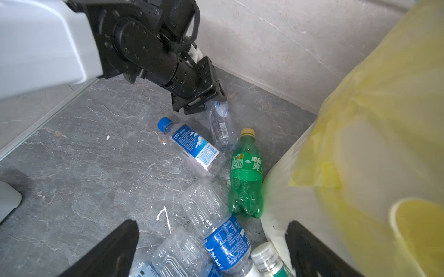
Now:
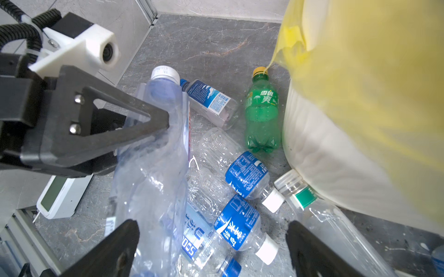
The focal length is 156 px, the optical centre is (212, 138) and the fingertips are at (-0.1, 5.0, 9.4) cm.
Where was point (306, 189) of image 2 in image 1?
[282, 270]
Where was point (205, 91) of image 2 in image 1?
[193, 138]
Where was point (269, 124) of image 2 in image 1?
[257, 195]
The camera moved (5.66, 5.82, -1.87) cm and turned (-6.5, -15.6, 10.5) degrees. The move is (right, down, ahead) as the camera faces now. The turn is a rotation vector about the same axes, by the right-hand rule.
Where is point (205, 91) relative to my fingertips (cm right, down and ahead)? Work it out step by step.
Same point in image 1: (193, 138)
Lens distortion: small, but non-square pixels can throw off triangulation
Depth ≈ 32.0 cm
Right of the camera ≈ -1.4 cm
Down from the camera ≈ -9.2 cm
Offset = (right, down, depth) - fingertips = (-1.4, -9.2, 32.0) - (-0.1, 5.0, 9.4) = (-1.3, -14.2, 22.6) cm
Between the fingers? no
